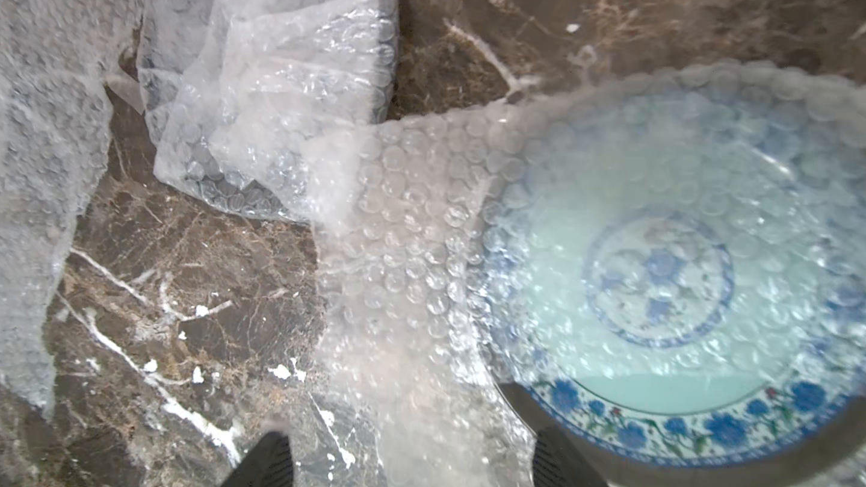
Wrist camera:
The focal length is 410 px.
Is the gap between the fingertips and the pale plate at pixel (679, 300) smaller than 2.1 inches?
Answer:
No.
